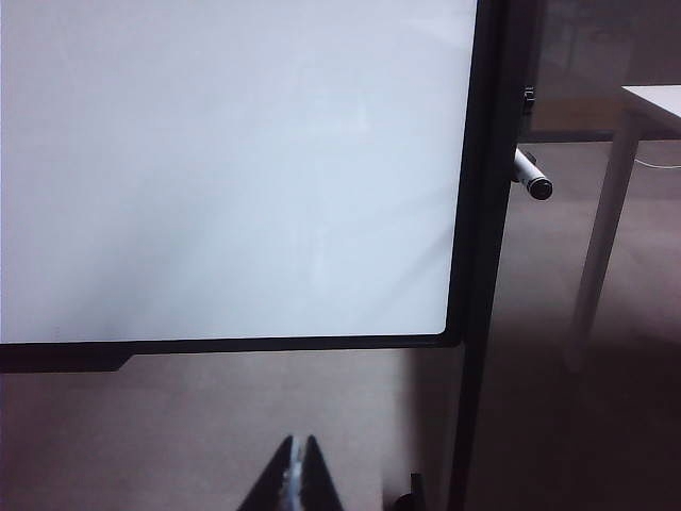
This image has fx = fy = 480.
Which lies at a shorter distance from the camera: point (x=511, y=252) or the whiteboard at (x=230, y=169)? Use a full sentence.
Answer:
From the camera's viewpoint, the closer of point (x=511, y=252) and the whiteboard at (x=230, y=169) is the whiteboard at (x=230, y=169).
Let me check the distance from the marker pen at (x=531, y=176) to the whiteboard at (x=230, y=169). Use a full sentence.
Answer:
The direct distance between the marker pen at (x=531, y=176) and the whiteboard at (x=230, y=169) works out to 237 mm.
Straight-line distance, point (x=505, y=440) to point (x=94, y=477)? Use a full sentence.
Answer:
The segment joining point (x=505, y=440) and point (x=94, y=477) has a length of 937 mm.
what is distance of the marker pen at (x=531, y=176) to the camera
Use a full sentence.
Answer:
Seen from the camera, the marker pen at (x=531, y=176) lies at a depth of 376 mm.
